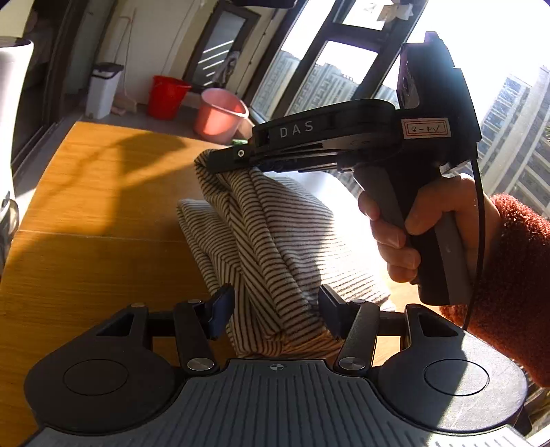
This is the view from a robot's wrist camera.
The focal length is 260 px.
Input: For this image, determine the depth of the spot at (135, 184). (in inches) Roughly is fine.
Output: ~10 inches
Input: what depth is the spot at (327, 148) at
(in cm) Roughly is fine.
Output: ~13 centimeters
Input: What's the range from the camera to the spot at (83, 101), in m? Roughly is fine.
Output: ~1.36 meters
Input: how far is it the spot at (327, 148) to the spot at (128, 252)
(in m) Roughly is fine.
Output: ~0.17 meters
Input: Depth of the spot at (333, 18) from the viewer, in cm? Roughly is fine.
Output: ~137 centimeters
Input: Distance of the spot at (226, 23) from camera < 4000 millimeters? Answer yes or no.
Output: yes
